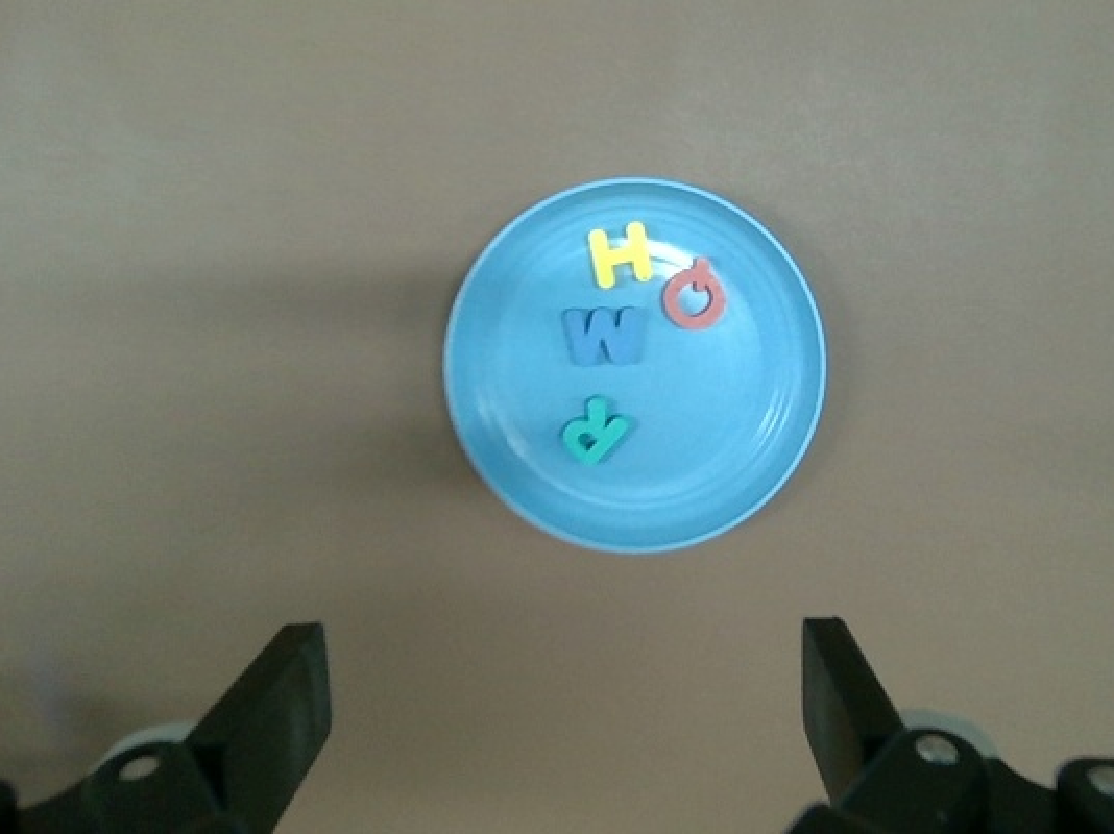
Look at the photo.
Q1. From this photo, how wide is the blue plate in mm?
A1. 197mm

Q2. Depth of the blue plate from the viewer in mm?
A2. 436mm

